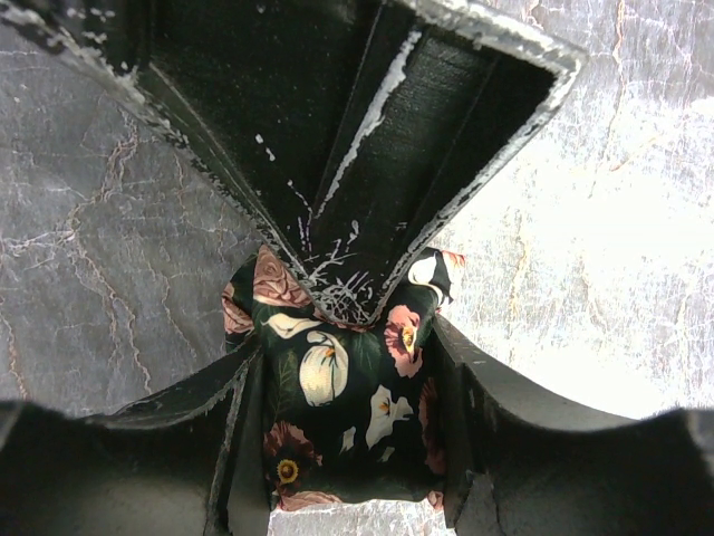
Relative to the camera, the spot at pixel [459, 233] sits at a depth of 6.7 inches.
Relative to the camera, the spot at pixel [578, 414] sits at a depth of 2.7 inches.
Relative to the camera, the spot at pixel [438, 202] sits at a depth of 3.2 inches.
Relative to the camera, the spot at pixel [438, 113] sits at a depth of 2.6 inches.
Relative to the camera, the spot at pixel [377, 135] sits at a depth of 2.8 inches.
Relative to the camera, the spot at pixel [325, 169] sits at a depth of 3.1 inches.
